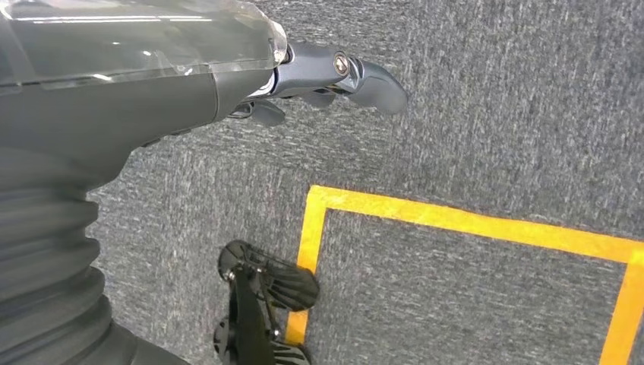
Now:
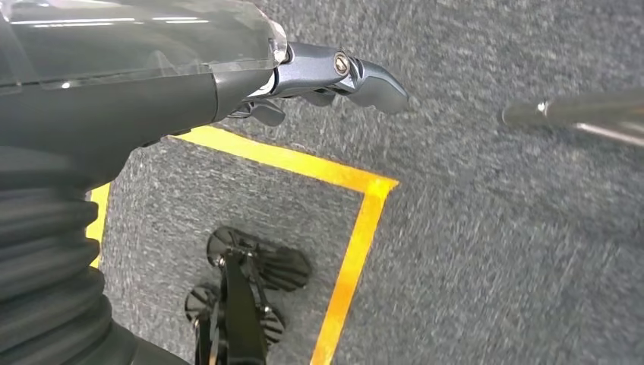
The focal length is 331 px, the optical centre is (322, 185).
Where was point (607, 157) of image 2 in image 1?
out of view
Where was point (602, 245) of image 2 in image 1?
out of view
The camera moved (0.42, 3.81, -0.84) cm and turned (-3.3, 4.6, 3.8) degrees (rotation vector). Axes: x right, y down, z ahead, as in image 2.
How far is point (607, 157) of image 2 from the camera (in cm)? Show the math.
Match in image 1: out of view, so can't triangulate
Estimated depth ~ 61.2 cm
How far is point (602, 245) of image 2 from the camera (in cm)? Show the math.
Match in image 1: out of view, so can't triangulate
Estimated depth ~ 63.2 cm
